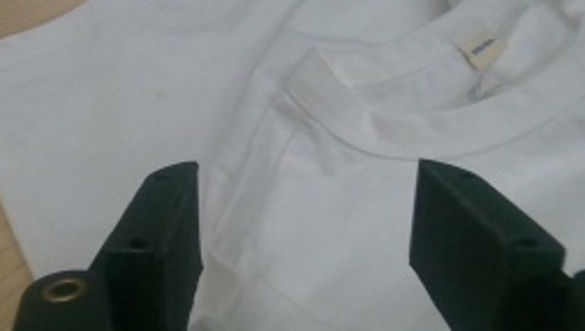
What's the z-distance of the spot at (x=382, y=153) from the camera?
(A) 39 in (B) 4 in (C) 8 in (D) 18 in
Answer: C
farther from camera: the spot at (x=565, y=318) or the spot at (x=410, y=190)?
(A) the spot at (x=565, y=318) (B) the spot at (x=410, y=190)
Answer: B
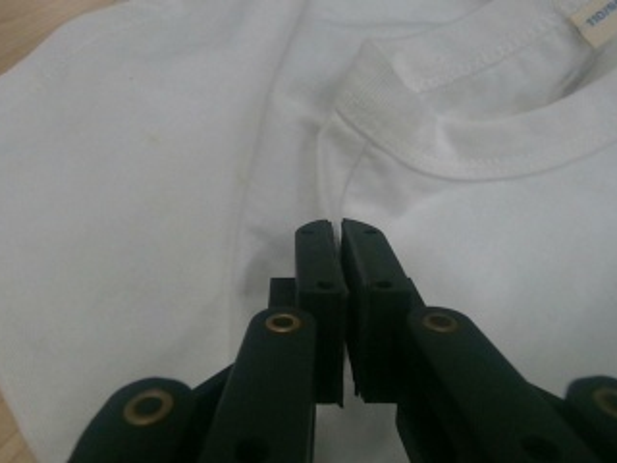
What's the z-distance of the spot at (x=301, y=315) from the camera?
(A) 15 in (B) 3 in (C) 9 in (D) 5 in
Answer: B
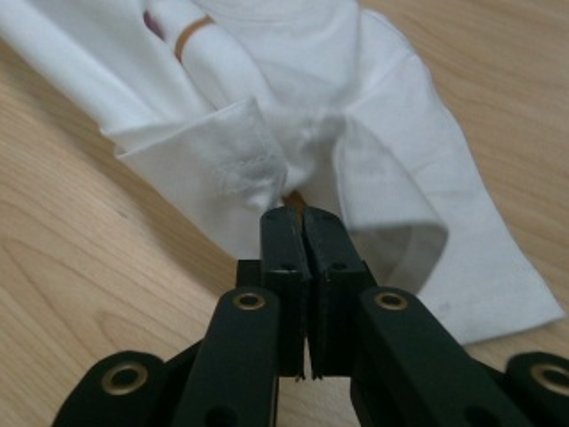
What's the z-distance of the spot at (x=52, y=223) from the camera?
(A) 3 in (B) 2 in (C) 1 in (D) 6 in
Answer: D
